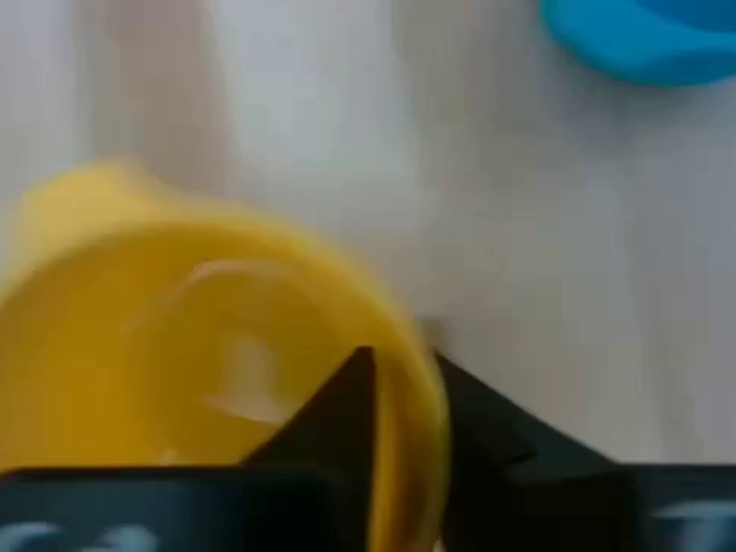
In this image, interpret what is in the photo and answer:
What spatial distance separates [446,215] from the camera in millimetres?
120

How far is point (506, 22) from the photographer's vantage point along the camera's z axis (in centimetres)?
11.9

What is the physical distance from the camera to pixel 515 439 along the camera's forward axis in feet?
0.214

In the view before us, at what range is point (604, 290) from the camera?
0.381 feet

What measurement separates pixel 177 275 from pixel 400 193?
56 mm

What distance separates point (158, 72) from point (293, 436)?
0.107m

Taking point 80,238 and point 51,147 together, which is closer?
point 80,238

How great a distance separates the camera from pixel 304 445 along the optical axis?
6.2 centimetres

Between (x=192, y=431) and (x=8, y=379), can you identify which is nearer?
(x=8, y=379)

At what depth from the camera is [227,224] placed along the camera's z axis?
11.0cm

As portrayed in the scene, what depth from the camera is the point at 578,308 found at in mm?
117

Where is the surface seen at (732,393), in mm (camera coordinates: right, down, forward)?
(81, 26, 113)

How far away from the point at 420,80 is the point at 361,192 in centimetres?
3.0

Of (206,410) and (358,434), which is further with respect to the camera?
(206,410)

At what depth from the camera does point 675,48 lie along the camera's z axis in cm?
9.6

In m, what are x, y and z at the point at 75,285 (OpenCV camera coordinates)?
(-0.064, 0.002, 0.105)

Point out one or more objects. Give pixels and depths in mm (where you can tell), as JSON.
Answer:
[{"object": "teal cup", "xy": [680, 31]}, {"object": "yellow cup", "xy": [181, 368], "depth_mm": 120}]

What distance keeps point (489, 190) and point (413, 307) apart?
0.033m
